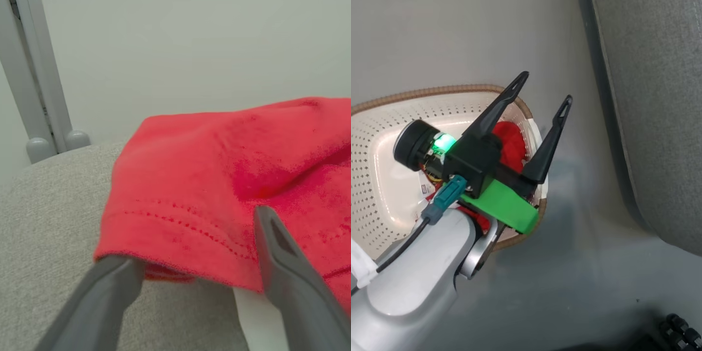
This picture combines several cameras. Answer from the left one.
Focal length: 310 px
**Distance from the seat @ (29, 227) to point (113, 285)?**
about 162 mm

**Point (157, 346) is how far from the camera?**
about 136 mm

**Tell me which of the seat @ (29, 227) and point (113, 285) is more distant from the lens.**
the seat @ (29, 227)

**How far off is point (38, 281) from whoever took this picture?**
about 177 mm

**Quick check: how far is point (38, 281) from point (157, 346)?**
about 83 mm

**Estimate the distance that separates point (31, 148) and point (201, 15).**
about 371 mm

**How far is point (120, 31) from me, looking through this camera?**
about 501 mm

